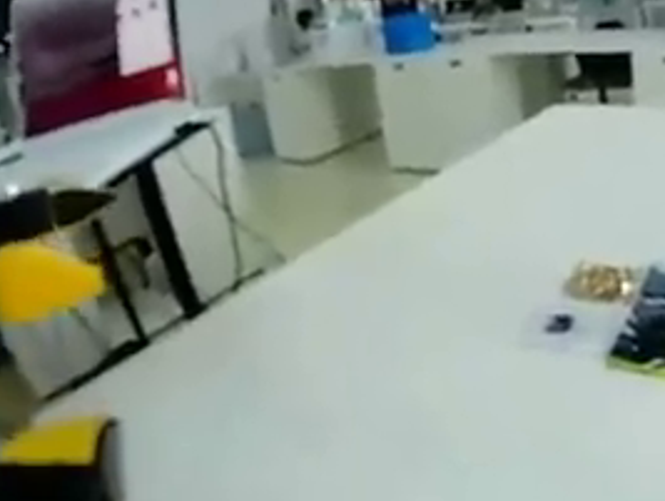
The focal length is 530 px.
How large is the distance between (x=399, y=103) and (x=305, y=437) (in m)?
2.83

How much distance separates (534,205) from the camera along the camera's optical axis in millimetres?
630

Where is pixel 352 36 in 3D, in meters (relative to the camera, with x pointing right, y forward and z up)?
(0.109, 3.385, 1.467)

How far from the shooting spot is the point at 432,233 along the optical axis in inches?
24.42

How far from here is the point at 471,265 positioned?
1.721 feet

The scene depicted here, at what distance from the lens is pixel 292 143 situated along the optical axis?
3834 mm

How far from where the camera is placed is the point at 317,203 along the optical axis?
297.8 cm

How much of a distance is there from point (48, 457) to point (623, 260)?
500 mm

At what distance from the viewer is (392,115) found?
3046mm

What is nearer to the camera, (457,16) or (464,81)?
(464,81)

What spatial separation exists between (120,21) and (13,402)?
1.52m

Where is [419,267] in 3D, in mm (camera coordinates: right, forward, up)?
(91, 544, -19)

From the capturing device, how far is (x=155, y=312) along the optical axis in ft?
6.55

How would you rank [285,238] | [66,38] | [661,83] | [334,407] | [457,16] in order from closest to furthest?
[334,407] → [66,38] → [661,83] → [285,238] → [457,16]

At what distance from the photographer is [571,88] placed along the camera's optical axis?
2.95 meters

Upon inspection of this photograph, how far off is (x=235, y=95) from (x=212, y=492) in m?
4.22

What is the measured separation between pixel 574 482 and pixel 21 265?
0.959 feet

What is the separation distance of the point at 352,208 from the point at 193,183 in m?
1.04

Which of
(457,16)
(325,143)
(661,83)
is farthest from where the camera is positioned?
(457,16)

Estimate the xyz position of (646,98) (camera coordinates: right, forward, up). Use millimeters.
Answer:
(1404, 1975, 671)

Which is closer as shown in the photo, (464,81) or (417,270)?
(417,270)

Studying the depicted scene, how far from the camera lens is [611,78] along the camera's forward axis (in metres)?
2.70

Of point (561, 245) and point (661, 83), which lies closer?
point (561, 245)
